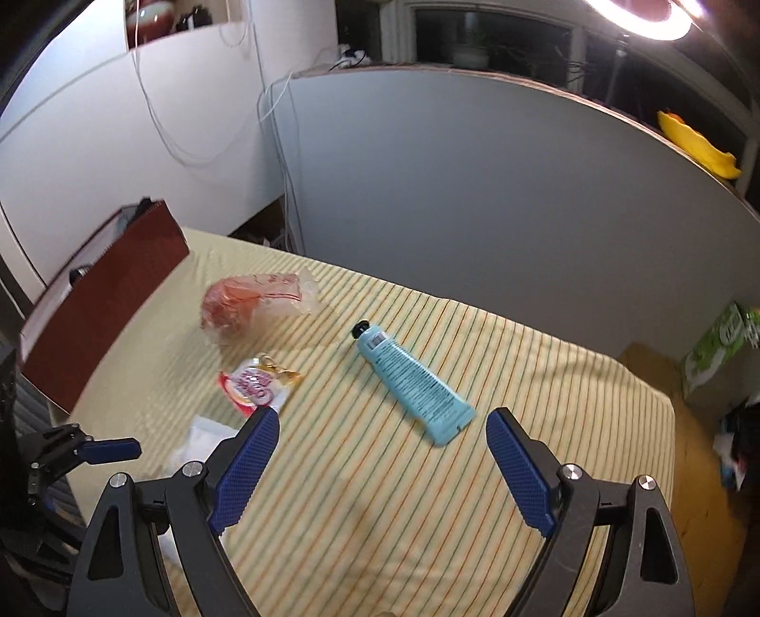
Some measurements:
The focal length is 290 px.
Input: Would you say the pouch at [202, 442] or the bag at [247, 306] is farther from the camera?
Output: The bag
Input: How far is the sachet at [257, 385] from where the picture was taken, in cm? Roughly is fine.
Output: ~21cm
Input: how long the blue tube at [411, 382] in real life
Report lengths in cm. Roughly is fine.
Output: ~11cm
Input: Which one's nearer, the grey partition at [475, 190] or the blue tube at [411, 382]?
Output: The blue tube
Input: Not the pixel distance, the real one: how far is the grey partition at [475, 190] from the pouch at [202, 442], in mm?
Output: ~555mm
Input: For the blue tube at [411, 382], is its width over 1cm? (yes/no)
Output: Yes
